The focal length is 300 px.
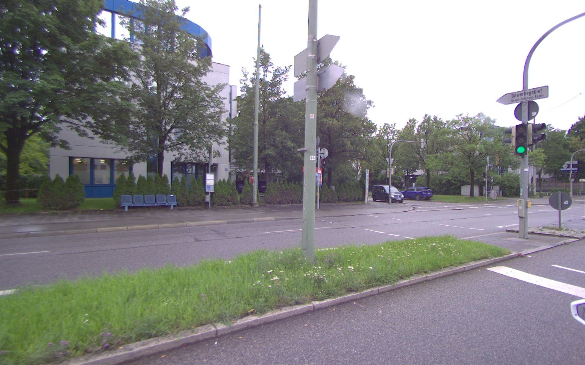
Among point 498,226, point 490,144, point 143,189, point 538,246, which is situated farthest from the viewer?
point 490,144

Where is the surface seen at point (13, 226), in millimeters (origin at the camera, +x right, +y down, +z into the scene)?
(-9759, 1388, 10427)

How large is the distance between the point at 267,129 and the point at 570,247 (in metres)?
16.7

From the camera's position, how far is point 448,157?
36330mm

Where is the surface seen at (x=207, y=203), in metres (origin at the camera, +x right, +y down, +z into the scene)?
(-5.22, 1.10, 17.82)

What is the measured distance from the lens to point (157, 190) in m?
16.2

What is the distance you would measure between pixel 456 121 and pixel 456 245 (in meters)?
34.9

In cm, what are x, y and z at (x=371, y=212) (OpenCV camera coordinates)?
(449, 155, 1746)

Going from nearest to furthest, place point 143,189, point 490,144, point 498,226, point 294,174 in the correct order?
point 498,226 < point 143,189 < point 294,174 < point 490,144

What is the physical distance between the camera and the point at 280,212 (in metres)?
15.9

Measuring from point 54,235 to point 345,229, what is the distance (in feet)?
30.7

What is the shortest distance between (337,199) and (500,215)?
10751 millimetres

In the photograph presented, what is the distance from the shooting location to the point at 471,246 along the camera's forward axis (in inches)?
237

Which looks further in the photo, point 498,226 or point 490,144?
point 490,144

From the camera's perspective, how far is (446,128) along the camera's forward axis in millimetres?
37611

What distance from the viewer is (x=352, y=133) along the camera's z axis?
25.8 m

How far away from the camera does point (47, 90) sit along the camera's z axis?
37.0ft

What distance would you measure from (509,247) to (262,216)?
9.84 metres

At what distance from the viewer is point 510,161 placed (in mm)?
34844

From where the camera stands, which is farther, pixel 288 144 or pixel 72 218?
pixel 288 144

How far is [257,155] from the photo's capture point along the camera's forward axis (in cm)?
2050

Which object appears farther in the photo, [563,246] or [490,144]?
[490,144]

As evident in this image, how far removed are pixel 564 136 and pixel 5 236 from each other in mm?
72204
